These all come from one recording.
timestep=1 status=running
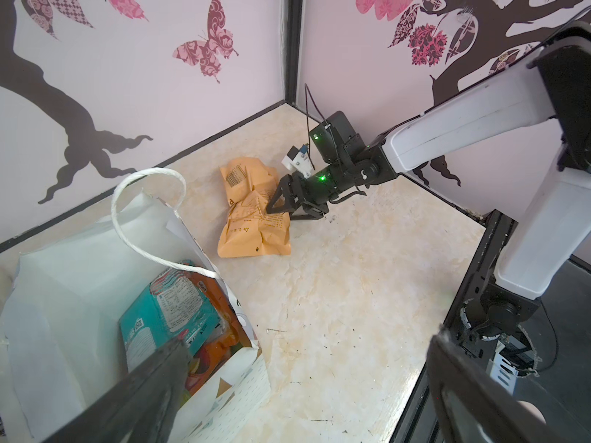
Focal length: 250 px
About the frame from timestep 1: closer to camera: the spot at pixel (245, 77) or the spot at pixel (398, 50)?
The spot at pixel (398, 50)
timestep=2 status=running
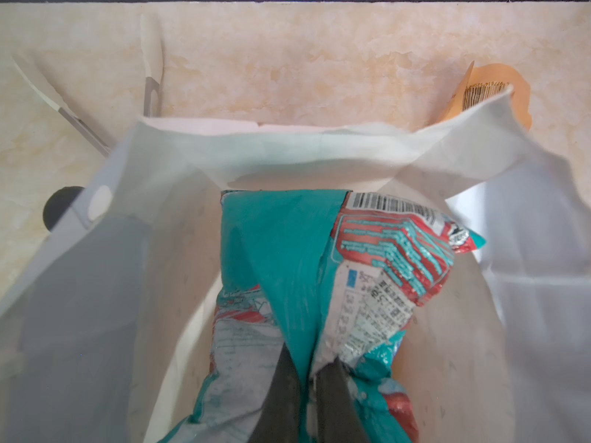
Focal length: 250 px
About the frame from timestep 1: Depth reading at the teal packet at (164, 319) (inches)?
~13.0 inches
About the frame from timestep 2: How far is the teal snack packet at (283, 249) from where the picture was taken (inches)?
~3.5 inches
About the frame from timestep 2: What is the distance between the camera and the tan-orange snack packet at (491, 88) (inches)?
~11.5 inches
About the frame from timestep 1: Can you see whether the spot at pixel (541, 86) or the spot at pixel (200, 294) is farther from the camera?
The spot at pixel (200, 294)
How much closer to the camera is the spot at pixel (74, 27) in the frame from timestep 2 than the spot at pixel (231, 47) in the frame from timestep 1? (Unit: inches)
12.6 inches
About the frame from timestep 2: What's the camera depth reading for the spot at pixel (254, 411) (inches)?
~3.0 inches
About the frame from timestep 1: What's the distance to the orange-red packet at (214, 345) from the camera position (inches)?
~11.8 inches
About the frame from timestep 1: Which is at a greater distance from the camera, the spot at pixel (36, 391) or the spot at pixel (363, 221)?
The spot at pixel (363, 221)
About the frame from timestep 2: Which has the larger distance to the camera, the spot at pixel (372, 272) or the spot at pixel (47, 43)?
The spot at pixel (47, 43)
